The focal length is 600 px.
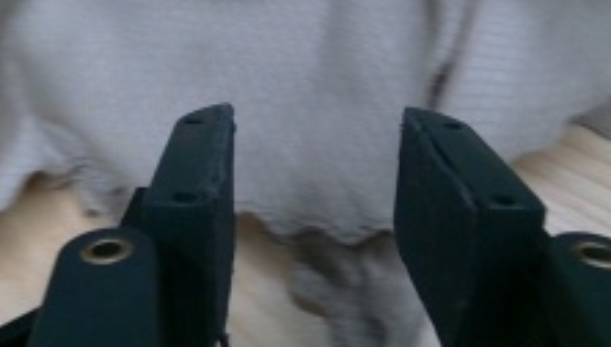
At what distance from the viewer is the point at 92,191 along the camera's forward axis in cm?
12.2

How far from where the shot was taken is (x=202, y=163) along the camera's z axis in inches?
3.00

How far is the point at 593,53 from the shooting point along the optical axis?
11.5 centimetres

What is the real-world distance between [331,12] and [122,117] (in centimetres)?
4.7

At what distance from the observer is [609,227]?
0.135 metres

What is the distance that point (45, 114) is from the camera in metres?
0.121

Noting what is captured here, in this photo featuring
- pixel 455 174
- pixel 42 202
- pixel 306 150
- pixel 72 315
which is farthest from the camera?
pixel 42 202

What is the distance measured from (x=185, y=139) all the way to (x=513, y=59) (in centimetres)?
7.0

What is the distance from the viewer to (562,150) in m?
0.144

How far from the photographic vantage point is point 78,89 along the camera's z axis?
12.0cm

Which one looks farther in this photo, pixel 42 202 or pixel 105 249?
pixel 42 202

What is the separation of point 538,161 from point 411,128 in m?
0.066

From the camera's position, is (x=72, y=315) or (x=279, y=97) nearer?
(x=72, y=315)

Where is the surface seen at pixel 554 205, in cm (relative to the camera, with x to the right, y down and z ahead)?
(5.5, 0.7, 13.8)

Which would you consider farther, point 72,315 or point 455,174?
point 455,174

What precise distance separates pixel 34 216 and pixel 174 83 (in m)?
0.049

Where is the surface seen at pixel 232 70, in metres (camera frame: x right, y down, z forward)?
(-0.015, -0.021, 0.120)

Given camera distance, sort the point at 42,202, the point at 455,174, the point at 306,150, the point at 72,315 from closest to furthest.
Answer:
the point at 72,315, the point at 455,174, the point at 306,150, the point at 42,202

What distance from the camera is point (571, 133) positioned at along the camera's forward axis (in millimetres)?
146

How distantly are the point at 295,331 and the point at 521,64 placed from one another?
70 mm

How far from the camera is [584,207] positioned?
13.7 centimetres

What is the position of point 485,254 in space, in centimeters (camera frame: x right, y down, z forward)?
(2.0, 0.9, 7.0)
